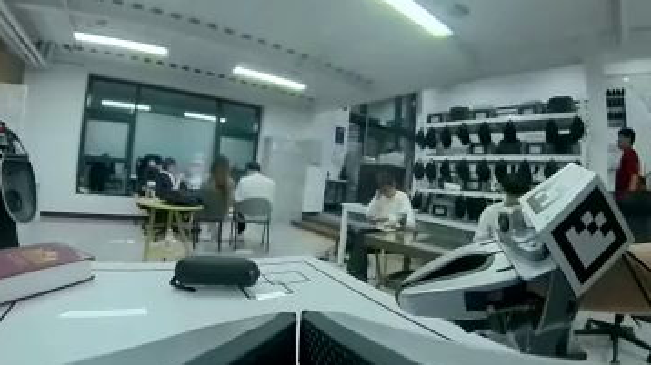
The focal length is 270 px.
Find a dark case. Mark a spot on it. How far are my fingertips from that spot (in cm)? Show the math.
Where the fingertips would meet: at (319, 295), depth ≈ 11.0 cm
Dark case: at (215, 275), depth ≈ 50.5 cm
Forward = object depth - fingertip depth = 50.5 - 11.0 = 39.5 cm
Right of the fingertips ≈ -17.5 cm
Down from the fingertips ≈ 15.3 cm
Straight-line distance = sqrt(forward^2 + right^2 + down^2) = sqrt(39.5^2 + (-17.5)^2 + 15.3^2) = 45.8 cm
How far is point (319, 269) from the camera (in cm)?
68.5
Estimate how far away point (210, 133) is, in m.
5.33
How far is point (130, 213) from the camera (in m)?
4.65
